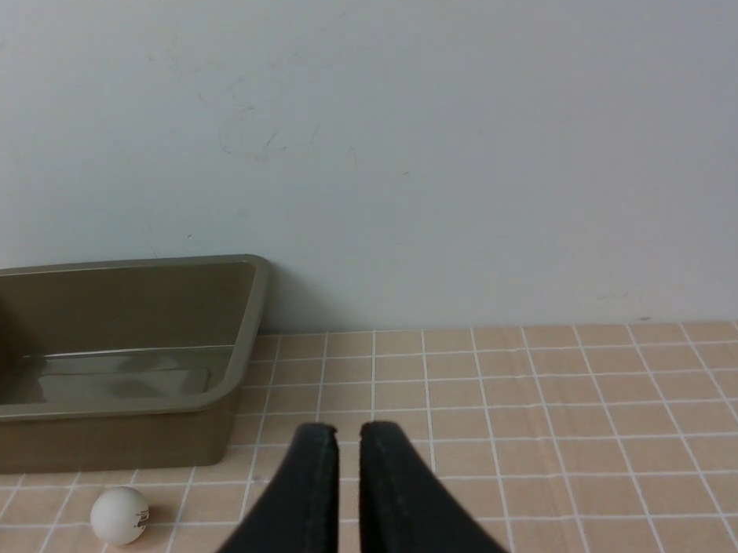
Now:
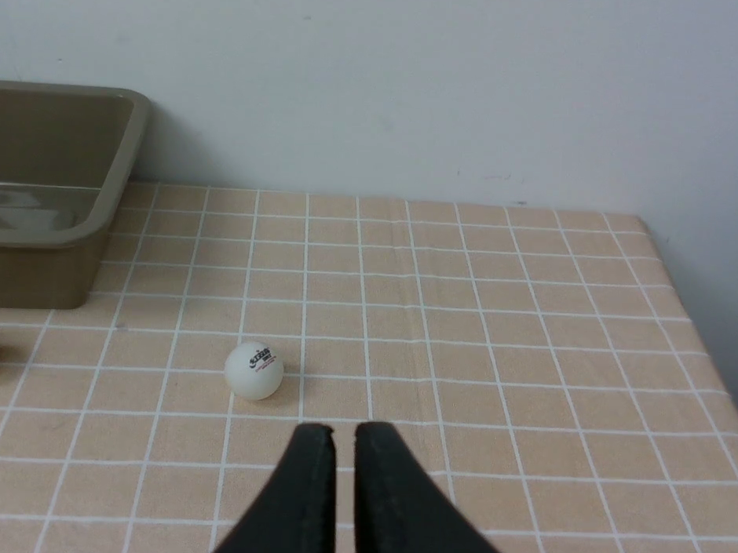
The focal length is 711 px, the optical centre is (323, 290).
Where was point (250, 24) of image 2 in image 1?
[354, 184]
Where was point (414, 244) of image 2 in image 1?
[535, 371]
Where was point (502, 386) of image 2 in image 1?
[653, 519]
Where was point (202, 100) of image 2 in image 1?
[315, 255]
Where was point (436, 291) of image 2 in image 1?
[565, 419]
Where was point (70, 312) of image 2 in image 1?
[210, 468]
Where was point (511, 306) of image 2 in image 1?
[649, 429]
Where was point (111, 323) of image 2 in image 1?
[248, 476]
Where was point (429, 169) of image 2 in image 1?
[541, 294]
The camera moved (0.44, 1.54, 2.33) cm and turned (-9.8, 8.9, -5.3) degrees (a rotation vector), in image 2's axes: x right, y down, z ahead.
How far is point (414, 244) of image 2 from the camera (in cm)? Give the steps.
In image 1: (535, 371)
Lens distortion: small
Without the rotation = (535, 371) rotated by (9.8, -8.9, 5.3) degrees = (416, 262)
Disparity in y = 262 − 244 = 18 px
Pixels from centre = 262 − 290 = -28 px
Depth = (focal length × move down − pixels from centre × move ahead) ÷ disparity = (711 × 1.54 − (-28) × 2.33) ÷ 18 = (1094.94 − (-65.24)) ÷ 18 = 1160.18 ÷ 18 = 64.5 cm
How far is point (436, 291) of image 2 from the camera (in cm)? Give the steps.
In image 1: (565, 419)
Lens distortion: small
Without the rotation = (565, 419) rotated by (9.8, -8.9, 5.3) degrees = (437, 309)
Disparity in y = 309 − 291 = 18 px
Pixels from centre = 309 − 290 = 19 px
Depth = (focal length × move down − pixels from centre × move ahead) ÷ disparity = (711 × 1.54 − 19 × 2.33) ÷ 18 = (1094.94 − 44.27) ÷ 18 = 1050.67 ÷ 18 = 58.4 cm
